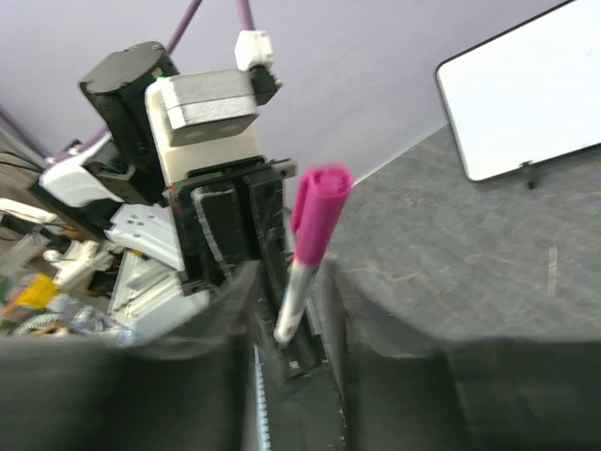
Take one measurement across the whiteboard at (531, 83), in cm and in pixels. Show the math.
Physical span ~ 20.1 cm
Edge pixels: (514, 28), (555, 157)
Span in the image = sqrt((555 - 514)**2 + (157 - 28)**2) = 135 px
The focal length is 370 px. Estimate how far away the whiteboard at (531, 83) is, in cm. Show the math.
Distance = focal length * physical span / span in the image = 370 * 20.1 / 135 = 55.1 cm
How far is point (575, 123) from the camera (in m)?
0.494
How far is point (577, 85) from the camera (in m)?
0.493
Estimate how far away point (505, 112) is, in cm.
53.9
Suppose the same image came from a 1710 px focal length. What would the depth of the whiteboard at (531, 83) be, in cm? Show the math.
Distance = focal length * physical span / span in the image = 1710 * 20.1 / 135 = 254.6 cm
